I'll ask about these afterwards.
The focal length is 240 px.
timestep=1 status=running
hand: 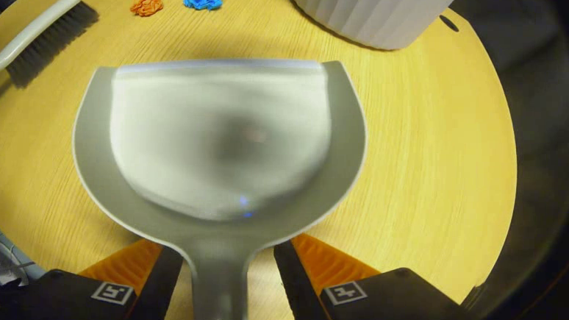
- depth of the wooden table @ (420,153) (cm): 21.9
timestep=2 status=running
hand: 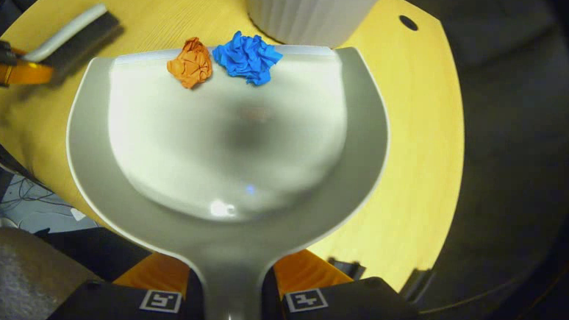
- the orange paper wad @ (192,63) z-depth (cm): 13.7
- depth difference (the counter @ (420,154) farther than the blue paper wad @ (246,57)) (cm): 14.4
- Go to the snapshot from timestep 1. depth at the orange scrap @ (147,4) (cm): 17.2
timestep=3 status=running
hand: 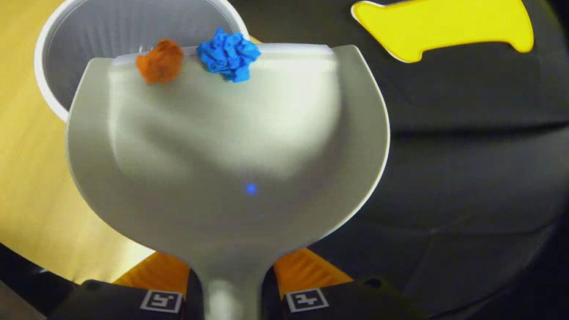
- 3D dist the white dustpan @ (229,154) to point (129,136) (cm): 7.0
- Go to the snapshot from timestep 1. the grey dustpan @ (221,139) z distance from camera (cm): 16.6
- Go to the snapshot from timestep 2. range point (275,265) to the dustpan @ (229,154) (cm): 8.4
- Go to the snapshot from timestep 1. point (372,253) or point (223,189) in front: point (223,189)
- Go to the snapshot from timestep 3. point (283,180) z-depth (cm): 15.1
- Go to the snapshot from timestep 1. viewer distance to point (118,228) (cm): 14.9
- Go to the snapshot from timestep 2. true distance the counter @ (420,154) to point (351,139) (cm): 19.6
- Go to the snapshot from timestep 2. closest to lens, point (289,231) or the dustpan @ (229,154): point (289,231)
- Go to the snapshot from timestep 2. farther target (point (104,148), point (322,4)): point (322,4)
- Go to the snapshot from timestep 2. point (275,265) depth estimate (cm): 10.4
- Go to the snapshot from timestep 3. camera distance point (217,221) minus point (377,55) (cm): -19.1
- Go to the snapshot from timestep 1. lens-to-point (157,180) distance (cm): 15.1
